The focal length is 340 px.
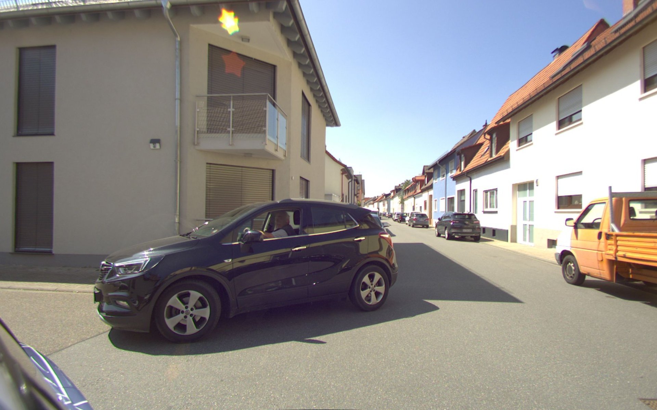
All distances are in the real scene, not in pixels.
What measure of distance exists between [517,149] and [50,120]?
1855cm

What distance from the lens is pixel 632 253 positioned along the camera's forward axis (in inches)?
224

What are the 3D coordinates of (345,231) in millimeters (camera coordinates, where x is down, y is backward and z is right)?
(418, -5341, 347)

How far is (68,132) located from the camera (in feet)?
27.4

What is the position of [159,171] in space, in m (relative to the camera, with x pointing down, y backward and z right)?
(-0.74, -8.05, -3.86)

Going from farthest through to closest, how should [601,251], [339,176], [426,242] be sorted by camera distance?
[339,176] → [426,242] → [601,251]

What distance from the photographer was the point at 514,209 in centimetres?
1750

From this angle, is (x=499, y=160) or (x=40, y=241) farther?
(x=499, y=160)

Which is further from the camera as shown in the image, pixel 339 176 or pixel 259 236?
pixel 339 176

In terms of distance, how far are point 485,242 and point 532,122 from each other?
21.4 ft

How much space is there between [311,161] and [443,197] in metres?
24.1

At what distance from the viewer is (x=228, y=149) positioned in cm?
796

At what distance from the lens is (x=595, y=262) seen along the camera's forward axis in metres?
6.73

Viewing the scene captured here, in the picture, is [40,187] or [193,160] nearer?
[193,160]

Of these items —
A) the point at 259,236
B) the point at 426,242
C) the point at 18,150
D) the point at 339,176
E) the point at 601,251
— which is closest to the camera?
the point at 259,236

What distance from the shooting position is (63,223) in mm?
8370

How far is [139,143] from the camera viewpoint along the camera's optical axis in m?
8.10

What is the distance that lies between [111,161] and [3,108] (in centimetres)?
330

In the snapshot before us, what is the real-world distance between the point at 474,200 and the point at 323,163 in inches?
507

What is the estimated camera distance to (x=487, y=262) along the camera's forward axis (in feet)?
34.8

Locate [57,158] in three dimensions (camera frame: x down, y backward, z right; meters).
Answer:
(-1.10, -8.40, -6.54)

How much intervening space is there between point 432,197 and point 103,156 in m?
39.1

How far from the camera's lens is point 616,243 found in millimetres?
6095
